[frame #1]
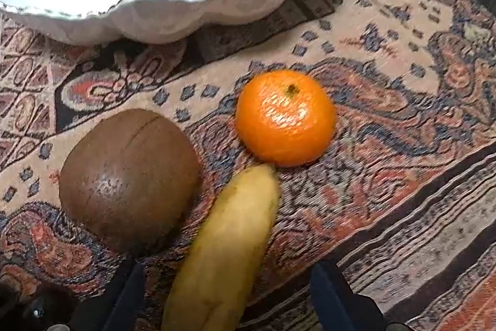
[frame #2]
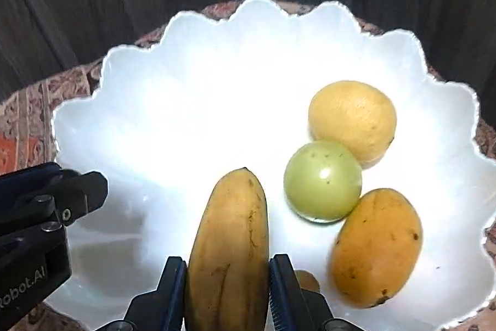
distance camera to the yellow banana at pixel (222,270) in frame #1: 12.4 centimeters
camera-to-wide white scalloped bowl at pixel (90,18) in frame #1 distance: 14.7 centimeters
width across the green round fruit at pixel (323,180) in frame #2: 4.7 centimeters
